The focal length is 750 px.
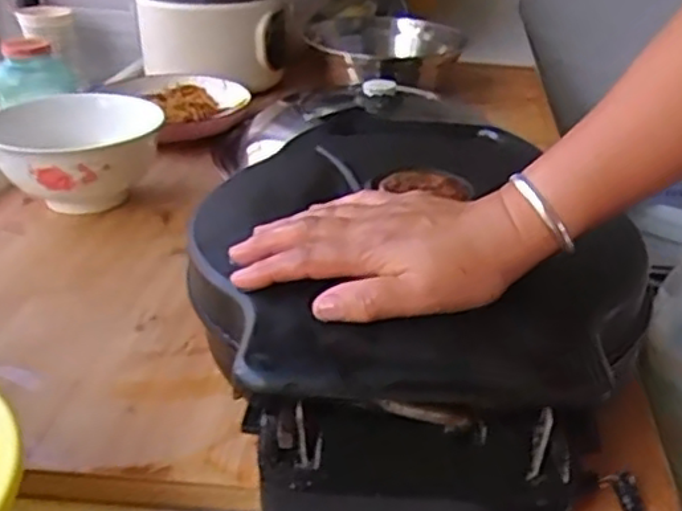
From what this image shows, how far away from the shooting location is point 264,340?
0.38 m

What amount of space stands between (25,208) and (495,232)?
515mm

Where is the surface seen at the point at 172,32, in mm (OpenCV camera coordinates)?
(-214, -288, 1008)

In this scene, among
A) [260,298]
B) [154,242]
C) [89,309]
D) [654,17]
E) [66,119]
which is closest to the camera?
[260,298]

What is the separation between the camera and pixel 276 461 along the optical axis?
0.39 meters

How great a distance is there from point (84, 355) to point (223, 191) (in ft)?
0.48

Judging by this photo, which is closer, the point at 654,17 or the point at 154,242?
the point at 154,242

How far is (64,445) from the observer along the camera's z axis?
45.5 cm

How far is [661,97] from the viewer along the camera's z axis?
0.35 m

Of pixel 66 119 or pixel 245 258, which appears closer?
pixel 245 258

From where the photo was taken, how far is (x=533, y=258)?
0.39m

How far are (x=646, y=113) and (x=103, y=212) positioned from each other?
1.747ft

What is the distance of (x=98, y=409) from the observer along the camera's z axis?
19.10 inches

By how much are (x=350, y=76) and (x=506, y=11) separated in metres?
1.04

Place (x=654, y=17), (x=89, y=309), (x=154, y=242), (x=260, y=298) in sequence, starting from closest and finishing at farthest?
(x=260, y=298), (x=89, y=309), (x=154, y=242), (x=654, y=17)

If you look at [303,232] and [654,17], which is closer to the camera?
[303,232]

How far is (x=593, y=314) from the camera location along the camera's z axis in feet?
1.33

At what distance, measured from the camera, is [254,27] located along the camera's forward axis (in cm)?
105.6

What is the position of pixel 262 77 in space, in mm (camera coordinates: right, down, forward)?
(-114, -267, 1157)

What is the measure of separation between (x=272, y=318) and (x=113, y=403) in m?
0.16

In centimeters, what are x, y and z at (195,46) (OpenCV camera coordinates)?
(-19.4, -28.3, 105.6)

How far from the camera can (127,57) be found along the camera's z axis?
1205mm

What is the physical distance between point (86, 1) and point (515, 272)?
0.95 meters
